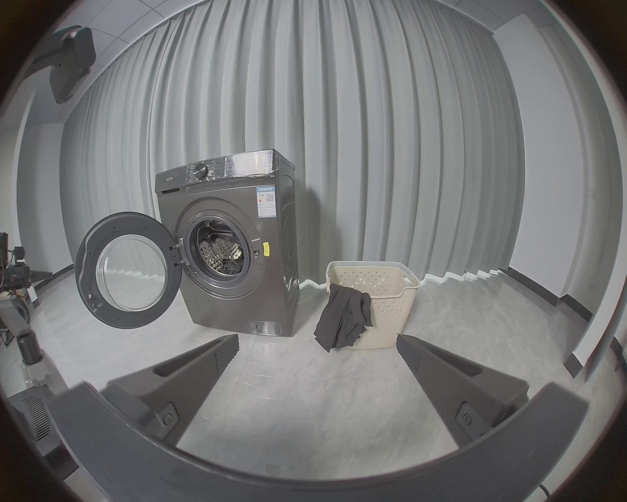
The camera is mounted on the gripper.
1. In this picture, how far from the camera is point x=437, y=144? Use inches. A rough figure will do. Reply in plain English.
Looking through the camera, point x=437, y=144 is about 36 inches away.
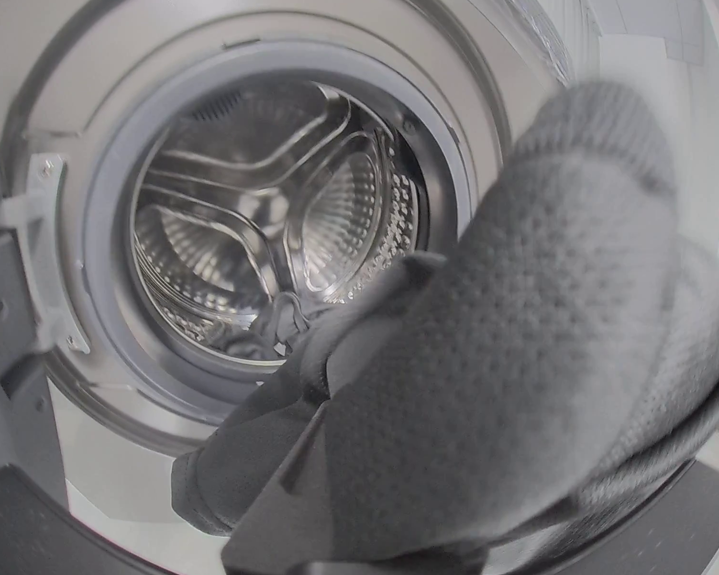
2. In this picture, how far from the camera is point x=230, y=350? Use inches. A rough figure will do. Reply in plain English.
Looking through the camera, point x=230, y=350 is about 12 inches away.
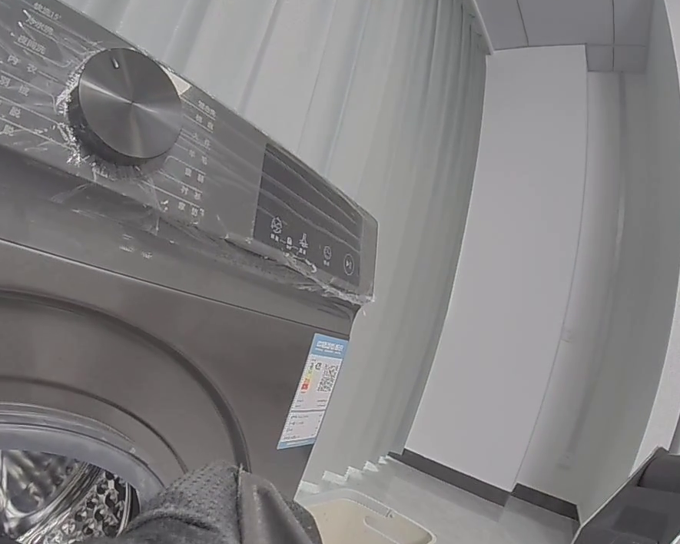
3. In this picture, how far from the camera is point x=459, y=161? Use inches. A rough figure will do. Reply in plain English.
Looking through the camera, point x=459, y=161 is about 94 inches away.
